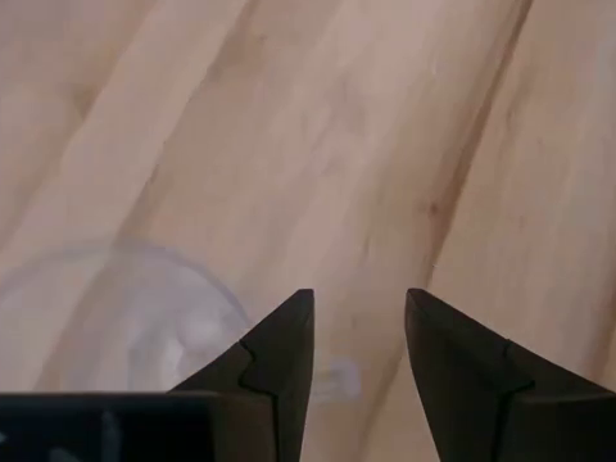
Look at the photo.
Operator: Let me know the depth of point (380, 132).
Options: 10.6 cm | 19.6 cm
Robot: 19.6 cm
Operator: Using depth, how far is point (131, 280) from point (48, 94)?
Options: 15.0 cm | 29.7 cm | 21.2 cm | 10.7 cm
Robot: 10.7 cm
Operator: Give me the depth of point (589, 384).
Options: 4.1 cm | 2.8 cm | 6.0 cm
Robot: 6.0 cm
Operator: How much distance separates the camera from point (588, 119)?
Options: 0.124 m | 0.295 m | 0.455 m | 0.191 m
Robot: 0.191 m
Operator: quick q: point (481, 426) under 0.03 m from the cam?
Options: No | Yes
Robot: No
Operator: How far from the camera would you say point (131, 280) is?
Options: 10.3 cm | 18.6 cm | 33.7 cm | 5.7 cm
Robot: 18.6 cm
